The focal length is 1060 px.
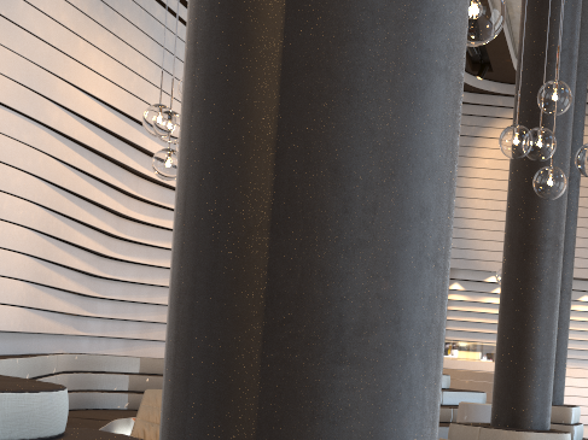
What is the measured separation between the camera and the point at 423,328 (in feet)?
4.38

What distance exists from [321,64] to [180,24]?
885 cm

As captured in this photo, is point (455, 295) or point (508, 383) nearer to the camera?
point (508, 383)

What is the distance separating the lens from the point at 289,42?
1315 millimetres

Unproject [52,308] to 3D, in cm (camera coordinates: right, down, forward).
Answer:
(-188, 70, 854)

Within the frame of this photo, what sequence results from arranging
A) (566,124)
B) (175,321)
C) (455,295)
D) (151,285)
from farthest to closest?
(455,295)
(151,285)
(566,124)
(175,321)

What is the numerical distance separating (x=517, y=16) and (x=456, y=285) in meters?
5.19

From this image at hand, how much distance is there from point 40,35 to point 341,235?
6.68m

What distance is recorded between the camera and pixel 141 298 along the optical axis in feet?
34.7

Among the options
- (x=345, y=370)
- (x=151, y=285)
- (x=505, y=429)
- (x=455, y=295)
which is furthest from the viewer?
(x=455, y=295)

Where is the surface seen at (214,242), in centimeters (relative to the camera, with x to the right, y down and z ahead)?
(-10, 3, 133)

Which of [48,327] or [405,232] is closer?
[405,232]

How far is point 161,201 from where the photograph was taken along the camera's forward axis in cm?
1019

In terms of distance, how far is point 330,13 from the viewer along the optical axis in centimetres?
131

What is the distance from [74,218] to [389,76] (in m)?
7.50

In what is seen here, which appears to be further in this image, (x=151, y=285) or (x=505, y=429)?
(x=151, y=285)

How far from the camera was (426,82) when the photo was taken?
135 cm

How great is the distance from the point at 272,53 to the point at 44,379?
7.79 meters

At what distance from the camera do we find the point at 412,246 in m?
1.32

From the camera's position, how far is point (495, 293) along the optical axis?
1933 cm

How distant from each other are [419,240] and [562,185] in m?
4.08

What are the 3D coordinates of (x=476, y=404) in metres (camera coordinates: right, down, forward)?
(1.49, 1.51, 8.58)

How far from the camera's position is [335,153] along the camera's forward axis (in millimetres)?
1295
